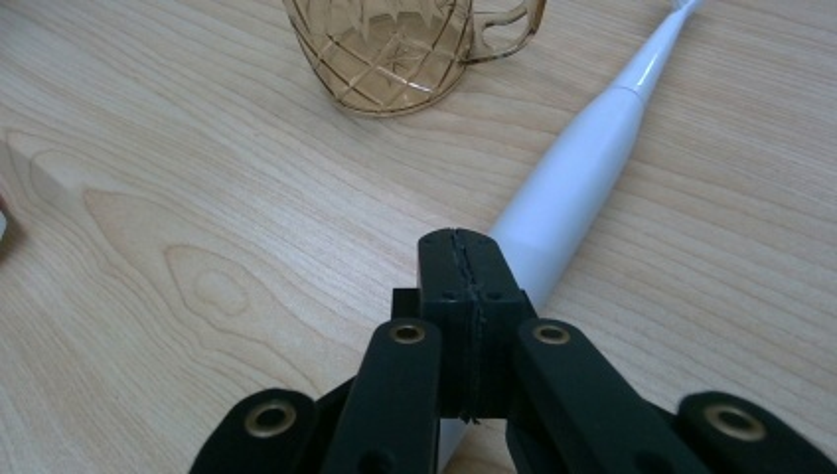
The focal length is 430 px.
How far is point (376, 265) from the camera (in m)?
0.148
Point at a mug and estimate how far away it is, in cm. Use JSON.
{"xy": [391, 50], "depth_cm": 15.2}
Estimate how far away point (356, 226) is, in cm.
15.7
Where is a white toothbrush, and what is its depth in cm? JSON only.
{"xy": [541, 226], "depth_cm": 11.7}
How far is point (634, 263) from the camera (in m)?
0.137
